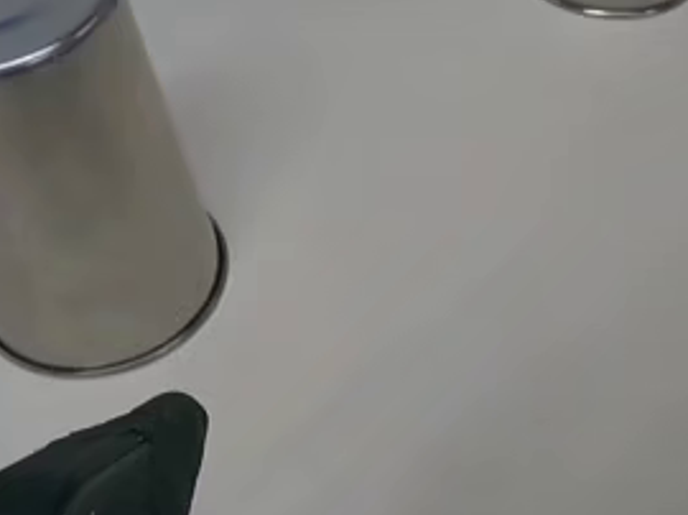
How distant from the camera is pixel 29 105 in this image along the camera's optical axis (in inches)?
7.72

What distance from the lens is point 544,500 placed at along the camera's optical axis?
0.672ft

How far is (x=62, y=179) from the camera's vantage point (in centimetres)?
20.9

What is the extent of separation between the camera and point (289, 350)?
0.793ft

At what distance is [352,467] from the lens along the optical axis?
0.717 feet

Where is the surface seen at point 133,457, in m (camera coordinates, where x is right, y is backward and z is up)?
(-0.017, -0.084, -0.017)

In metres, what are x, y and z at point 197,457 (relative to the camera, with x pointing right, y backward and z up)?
(-0.015, -0.103, -0.020)

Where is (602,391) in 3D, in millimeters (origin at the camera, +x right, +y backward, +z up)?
(58, -221, -30)

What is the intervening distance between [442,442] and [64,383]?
0.296 ft

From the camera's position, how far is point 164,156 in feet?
0.743

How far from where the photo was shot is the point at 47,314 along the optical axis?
23.2 cm

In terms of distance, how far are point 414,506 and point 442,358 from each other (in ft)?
0.128

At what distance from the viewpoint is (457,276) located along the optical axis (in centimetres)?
25.0

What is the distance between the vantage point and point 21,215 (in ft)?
0.697
